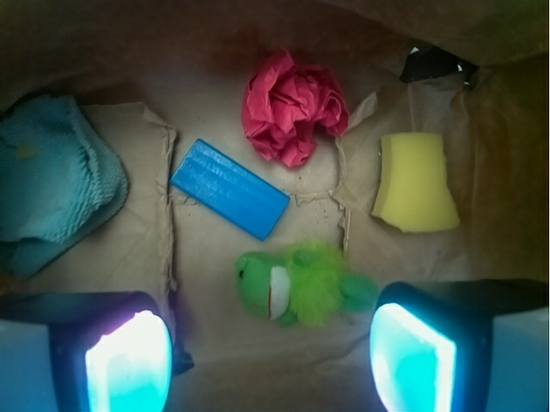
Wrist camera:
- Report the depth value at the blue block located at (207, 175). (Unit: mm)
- 158 millimetres
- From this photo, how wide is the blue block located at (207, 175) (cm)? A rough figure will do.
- 3 centimetres
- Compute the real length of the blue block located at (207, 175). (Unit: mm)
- 62 millimetres
